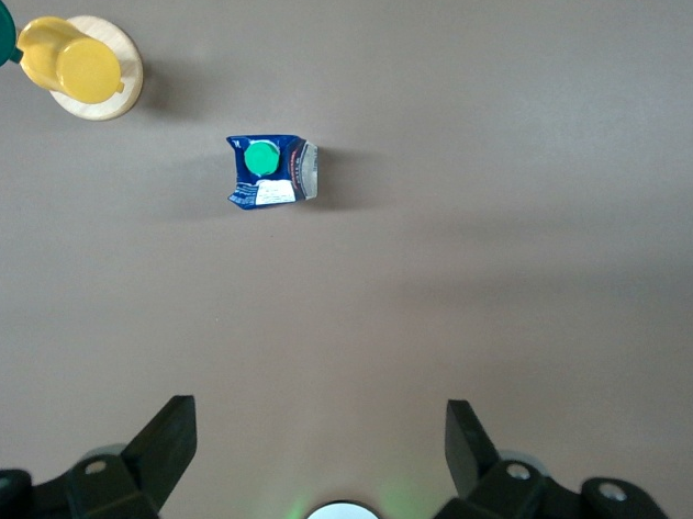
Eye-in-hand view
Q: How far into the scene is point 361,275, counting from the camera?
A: 63.3 cm
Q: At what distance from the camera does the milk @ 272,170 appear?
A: 40.6 cm
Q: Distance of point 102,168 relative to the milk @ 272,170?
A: 34.7 cm
